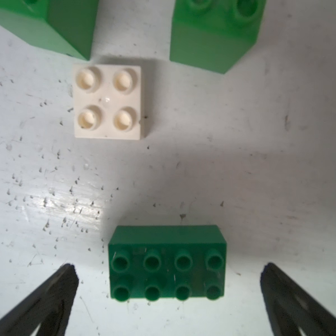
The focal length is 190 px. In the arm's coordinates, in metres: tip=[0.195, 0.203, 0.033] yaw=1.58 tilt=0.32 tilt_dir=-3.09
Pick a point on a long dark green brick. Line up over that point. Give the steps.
Long dark green brick: pixel (167, 263)
Going straight down, the gripper lands at: (170, 266)
Error right in the picture: about -0.002 m
Error up in the picture: about 0.001 m
Picture right, in the arm's axes = (cos(yaw), sin(yaw)) = (cos(1.58), sin(1.58)) = (-0.009, 1.000)
Picture up, in the arm's axes = (-sin(yaw), cos(yaw)) = (-1.000, -0.009)
Move = error right * picture right + error up * picture up = -0.002 * (-0.009, 1.000) + 0.001 * (-1.000, -0.009) = (-0.001, -0.002) m
Target = tip + move = (0.195, 0.203) + (-0.001, -0.002) = (0.194, 0.201) m
Length of the move = sqrt((-0.001)^2 + (-0.002)^2) = 0.002 m
Already lined up (within 0.02 m)? 0.002 < 0.02, so yes
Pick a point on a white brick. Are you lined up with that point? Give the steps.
White brick: pixel (108, 101)
Going straight down, the gripper lands at: (170, 266)
Error right in the picture: about -0.029 m
Error up in the picture: about 0.078 m
Picture right, in the arm's axes = (cos(yaw), sin(yaw)) = (cos(1.58), sin(1.58)) = (-0.009, 1.000)
Picture up, in the arm's axes = (-sin(yaw), cos(yaw)) = (-1.000, -0.009)
Move = error right * picture right + error up * picture up = -0.029 * (-0.009, 1.000) + 0.078 * (-1.000, -0.009) = (-0.078, -0.030) m
Target = tip + move = (0.195, 0.203) + (-0.078, -0.030) = (0.117, 0.173) m
Length of the move = sqrt((-0.078)^2 + (-0.030)^2) = 0.084 m
Lined up (within 0.02 m)? 0.084 >= 0.02, so no
